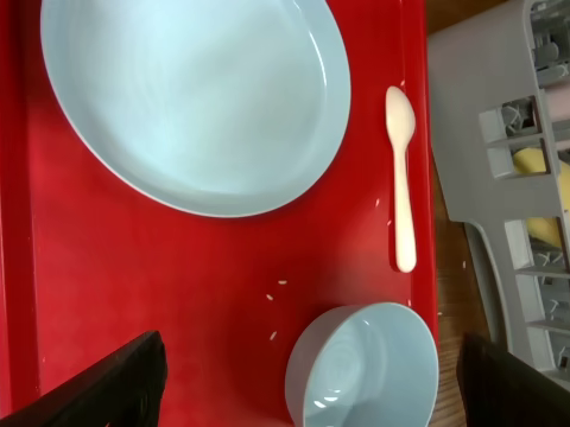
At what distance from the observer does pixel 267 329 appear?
0.871 ft

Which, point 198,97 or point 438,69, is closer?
point 198,97

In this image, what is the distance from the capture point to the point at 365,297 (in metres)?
0.306

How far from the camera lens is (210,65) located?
24.9 cm

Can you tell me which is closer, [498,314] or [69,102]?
[69,102]

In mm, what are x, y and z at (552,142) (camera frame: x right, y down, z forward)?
(204, -54, 276)

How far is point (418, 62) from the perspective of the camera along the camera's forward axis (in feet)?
1.094

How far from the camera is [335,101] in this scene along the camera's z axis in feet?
0.934

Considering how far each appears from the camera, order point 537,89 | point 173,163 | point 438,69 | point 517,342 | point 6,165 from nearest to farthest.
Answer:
point 6,165 < point 173,163 < point 537,89 < point 517,342 < point 438,69

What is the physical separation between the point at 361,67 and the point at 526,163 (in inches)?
6.23

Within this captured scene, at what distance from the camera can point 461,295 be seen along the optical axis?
36.2cm

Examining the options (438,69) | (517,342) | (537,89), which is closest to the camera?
(537,89)

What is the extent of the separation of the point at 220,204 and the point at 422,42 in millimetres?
237

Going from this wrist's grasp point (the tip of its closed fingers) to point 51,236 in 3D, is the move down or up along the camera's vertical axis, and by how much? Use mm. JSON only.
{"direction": "up", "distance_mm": 22}

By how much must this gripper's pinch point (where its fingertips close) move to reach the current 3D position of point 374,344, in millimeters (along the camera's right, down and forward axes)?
(65, 70, 206)

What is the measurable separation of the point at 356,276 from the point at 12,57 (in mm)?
252

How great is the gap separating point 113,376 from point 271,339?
20.2 cm

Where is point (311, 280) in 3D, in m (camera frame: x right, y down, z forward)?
(0.020, 0.049, 0.283)

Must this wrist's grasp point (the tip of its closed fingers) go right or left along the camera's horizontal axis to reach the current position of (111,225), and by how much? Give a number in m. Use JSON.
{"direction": "left", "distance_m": 0.103}

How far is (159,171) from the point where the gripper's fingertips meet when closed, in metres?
0.168

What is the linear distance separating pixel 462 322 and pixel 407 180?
0.155 metres

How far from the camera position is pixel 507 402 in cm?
6.9

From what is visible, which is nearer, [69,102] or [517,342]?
[69,102]

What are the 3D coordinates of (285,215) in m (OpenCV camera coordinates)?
(0.001, 0.001, 0.274)

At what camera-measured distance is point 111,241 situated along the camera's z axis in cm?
22.3

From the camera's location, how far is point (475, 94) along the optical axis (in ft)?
1.035

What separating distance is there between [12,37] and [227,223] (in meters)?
0.146
